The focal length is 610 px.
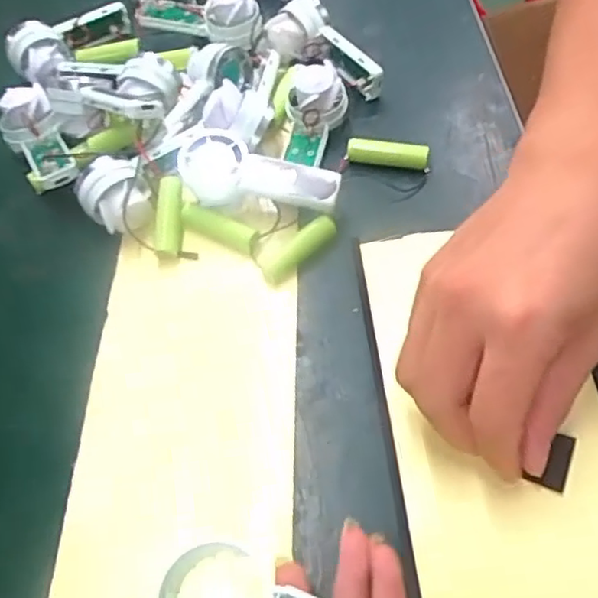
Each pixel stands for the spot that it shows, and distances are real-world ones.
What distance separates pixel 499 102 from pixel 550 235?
19.7 centimetres

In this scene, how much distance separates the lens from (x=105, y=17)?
0.45 metres

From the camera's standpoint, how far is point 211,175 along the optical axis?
35.3cm

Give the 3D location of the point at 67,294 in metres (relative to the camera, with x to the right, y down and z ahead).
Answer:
(-0.134, -0.002, 0.351)

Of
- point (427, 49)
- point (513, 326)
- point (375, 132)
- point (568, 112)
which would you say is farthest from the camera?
point (427, 49)

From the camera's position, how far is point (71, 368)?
33.3cm

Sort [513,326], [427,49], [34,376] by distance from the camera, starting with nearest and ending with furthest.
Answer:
1. [513,326]
2. [34,376]
3. [427,49]

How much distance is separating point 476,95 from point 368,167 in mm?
97

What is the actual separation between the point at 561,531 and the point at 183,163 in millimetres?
272

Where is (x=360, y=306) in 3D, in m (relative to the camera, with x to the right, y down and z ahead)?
(0.034, 0.004, 0.336)

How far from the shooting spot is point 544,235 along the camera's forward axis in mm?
241

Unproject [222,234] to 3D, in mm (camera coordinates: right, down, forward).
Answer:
(-45, -38, 359)

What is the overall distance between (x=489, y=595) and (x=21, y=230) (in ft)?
1.08

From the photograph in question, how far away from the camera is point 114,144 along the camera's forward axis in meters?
0.39

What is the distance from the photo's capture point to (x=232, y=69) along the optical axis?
1.333ft

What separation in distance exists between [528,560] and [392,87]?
301mm

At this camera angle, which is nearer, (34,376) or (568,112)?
(568,112)

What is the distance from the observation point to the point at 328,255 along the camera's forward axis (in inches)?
13.79

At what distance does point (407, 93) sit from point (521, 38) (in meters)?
0.61

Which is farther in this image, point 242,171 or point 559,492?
point 242,171

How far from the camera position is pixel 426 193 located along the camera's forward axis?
0.37 meters

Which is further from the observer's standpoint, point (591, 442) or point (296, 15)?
point (296, 15)

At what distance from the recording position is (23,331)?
34.4cm
